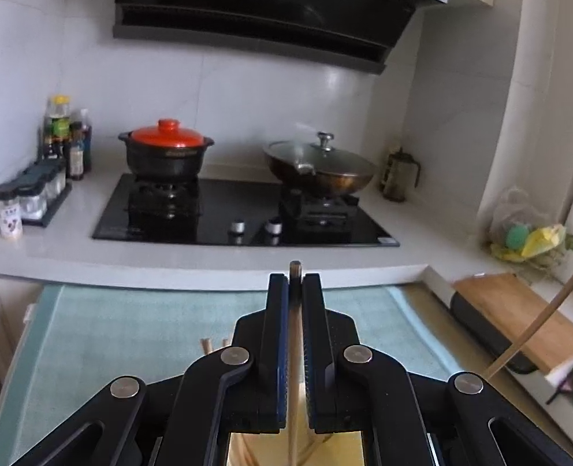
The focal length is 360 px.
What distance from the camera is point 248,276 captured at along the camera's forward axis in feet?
2.31

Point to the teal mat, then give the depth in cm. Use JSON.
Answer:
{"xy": [121, 331], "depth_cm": 55.5}

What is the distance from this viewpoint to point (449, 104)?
102.9 centimetres

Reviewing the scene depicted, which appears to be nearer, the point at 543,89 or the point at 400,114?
the point at 543,89

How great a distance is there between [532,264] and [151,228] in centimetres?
101.8

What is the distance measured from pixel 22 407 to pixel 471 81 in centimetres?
131.0

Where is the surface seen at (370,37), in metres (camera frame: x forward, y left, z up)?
(0.969, -0.263, 0.603)

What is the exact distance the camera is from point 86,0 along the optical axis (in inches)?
31.82

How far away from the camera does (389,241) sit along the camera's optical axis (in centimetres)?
91.4

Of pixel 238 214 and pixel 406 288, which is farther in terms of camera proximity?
pixel 238 214

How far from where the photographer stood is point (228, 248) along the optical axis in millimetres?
768

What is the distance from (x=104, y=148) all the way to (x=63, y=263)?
58.2cm

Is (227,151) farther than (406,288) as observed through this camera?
Yes

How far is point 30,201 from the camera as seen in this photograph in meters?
0.64

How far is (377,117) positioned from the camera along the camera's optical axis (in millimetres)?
1251

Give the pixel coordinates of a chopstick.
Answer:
(294, 389)

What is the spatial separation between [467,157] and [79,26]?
1282mm

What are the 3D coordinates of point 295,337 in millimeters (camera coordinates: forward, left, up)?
(128, -3, -39)

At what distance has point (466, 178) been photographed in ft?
3.21
